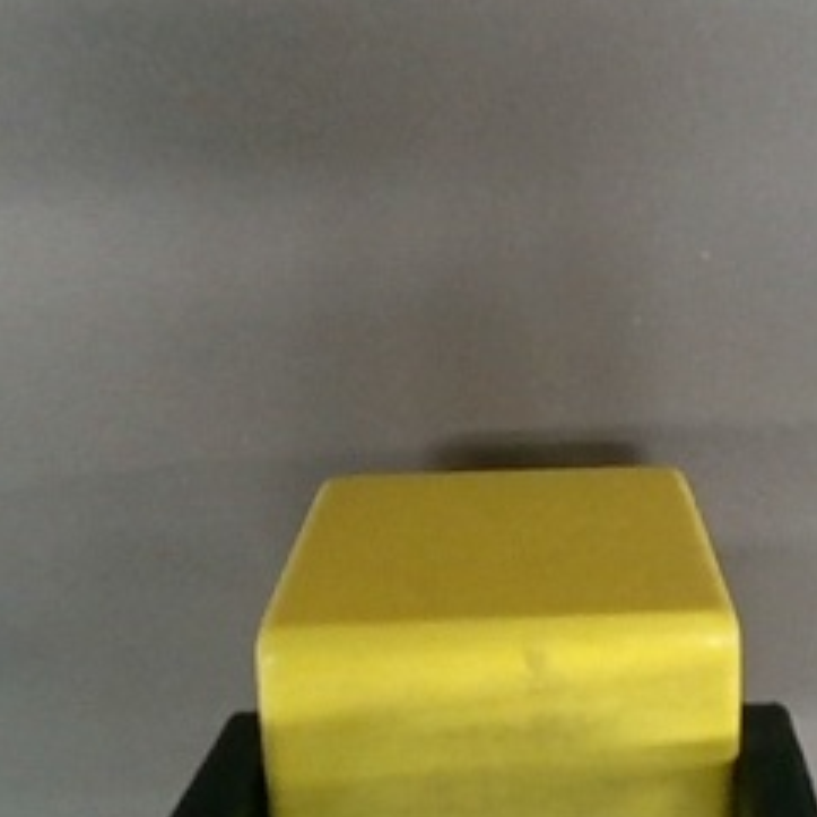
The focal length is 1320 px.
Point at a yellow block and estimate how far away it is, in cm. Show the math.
Location: (493, 652)
Endpoints: (265, 761), (735, 742)
Apparent span = sqrt((735 - 265)**2 + (761 - 742)**2) = 470 px
Real span ~ 4.9 cm
Distance = focal length * real span / apparent span = 1320 * 4.9 / 470 = 13.8 cm
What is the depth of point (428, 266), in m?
0.182
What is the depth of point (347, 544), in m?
0.156
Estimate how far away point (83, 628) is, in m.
0.199
